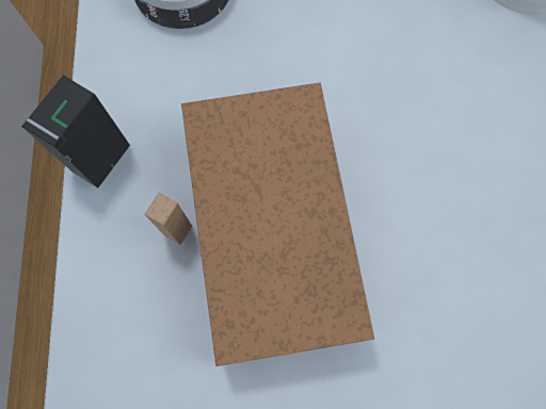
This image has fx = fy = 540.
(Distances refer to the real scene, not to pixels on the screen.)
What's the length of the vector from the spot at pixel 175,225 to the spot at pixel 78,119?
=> about 9 centimeters
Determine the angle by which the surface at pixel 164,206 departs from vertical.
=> about 90°
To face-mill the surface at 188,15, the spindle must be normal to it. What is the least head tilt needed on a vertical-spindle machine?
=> about 90°
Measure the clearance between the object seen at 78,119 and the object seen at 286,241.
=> about 5 centimeters
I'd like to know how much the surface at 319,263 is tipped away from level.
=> about 0°
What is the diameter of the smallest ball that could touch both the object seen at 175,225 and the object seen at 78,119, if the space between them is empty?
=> about 6 centimeters
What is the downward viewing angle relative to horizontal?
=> about 74°
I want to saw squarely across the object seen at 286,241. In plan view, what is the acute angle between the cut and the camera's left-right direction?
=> about 9°
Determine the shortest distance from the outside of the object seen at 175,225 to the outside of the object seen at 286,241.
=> about 1 centimeter
